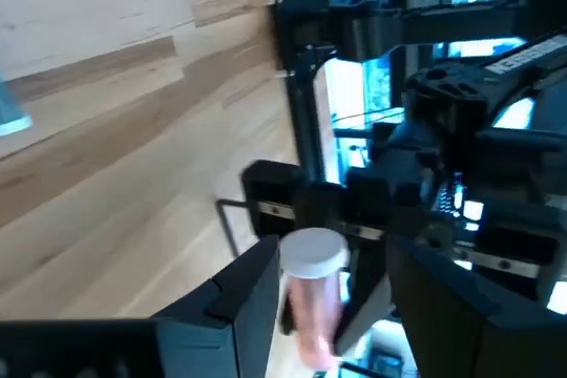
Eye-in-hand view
offset fingertips→the pink bottle, gripper frame, all three axes
I need it in inches.
Answer:
0.3 in left, then 0.7 in down, then 1.2 in forward.
